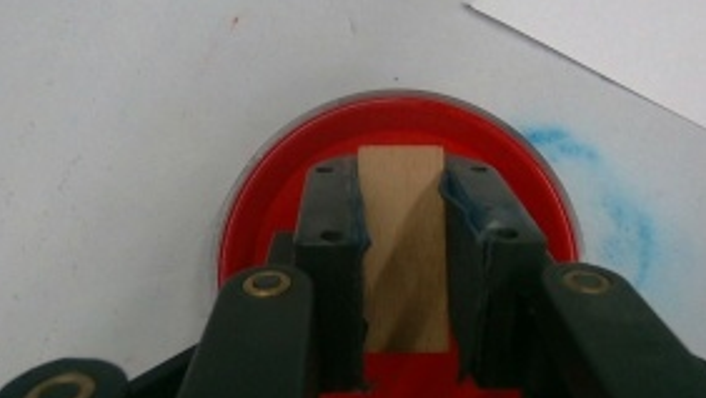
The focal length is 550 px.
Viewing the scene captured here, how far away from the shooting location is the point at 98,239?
0.133m

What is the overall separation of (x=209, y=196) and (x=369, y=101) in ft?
0.151

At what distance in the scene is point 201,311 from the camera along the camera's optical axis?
12.9cm

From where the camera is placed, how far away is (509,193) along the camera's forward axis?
0.092 meters

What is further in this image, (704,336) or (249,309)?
(704,336)

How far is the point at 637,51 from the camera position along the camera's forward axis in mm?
133

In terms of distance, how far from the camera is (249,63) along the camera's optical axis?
0.456 feet

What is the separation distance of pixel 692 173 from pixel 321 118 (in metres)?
0.088

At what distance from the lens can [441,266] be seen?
0.099 metres

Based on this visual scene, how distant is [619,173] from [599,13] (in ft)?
0.132

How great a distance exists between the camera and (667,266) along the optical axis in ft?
0.406

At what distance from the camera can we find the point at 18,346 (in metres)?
0.130

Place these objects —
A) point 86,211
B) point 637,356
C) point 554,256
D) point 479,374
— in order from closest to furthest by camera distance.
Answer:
point 637,356, point 479,374, point 554,256, point 86,211

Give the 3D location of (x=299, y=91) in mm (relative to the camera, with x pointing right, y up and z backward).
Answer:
(-13, 26, -137)

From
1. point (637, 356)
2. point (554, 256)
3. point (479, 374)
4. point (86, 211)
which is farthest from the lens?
point (86, 211)

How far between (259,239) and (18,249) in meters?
0.064

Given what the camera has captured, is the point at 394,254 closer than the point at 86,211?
Yes

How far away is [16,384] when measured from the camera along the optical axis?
2.44 inches

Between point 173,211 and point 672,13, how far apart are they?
131mm

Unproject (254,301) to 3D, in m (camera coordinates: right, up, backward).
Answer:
(-0.013, -0.014, -0.073)

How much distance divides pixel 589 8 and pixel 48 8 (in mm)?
137

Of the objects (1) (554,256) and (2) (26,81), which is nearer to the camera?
(1) (554,256)

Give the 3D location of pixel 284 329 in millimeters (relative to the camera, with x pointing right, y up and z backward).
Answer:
(-9, -16, -67)
